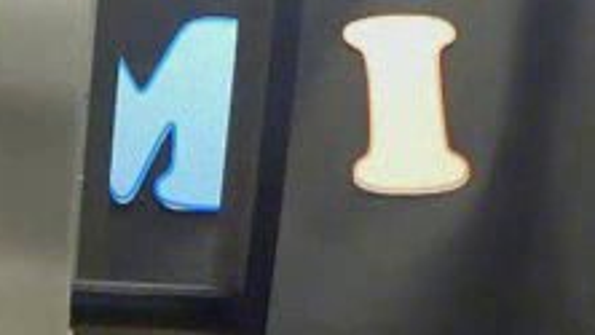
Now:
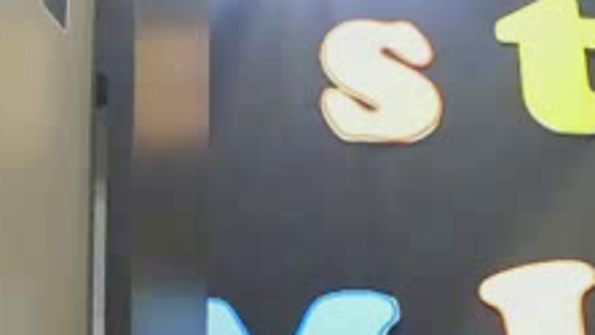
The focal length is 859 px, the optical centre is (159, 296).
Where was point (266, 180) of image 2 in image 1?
out of view
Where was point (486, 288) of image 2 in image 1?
[350, 31]
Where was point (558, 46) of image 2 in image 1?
out of view
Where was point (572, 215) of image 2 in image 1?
out of view
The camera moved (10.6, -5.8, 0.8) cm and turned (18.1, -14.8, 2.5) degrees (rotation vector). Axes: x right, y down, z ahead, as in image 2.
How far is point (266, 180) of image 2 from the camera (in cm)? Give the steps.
In image 1: out of view, so can't triangulate
Depth by eye ≈ 113.3 cm
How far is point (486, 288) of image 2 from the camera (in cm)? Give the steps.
In image 1: (350, 31)
Lens distortion: too large to triangulate
Depth by eye ≈ 104.4 cm
